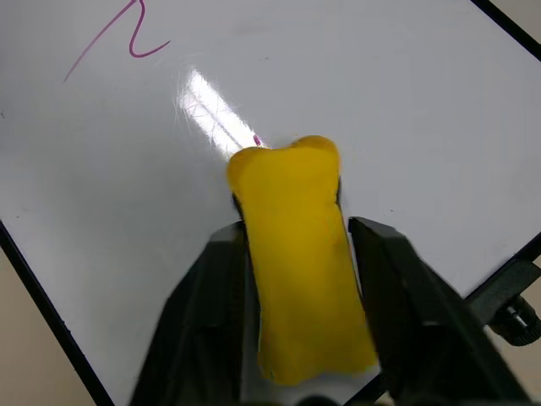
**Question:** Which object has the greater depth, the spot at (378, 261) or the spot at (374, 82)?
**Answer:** The spot at (374, 82) is more distant.

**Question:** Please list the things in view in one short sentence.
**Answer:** The photo shows a yellow object, dark gripper fingers, a white glossy board with a black edge, a purple-pink marker line and a black knob-like part.

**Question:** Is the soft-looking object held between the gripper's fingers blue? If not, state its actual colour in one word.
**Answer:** Yellow

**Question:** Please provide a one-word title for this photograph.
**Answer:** Grasping

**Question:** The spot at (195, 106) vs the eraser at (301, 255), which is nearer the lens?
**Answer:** The eraser at (301, 255), it seems.

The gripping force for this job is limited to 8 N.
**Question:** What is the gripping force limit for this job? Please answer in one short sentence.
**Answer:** The gripping force limit is 8 N.

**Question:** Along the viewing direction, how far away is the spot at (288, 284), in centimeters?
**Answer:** Roughly 9.7cm.

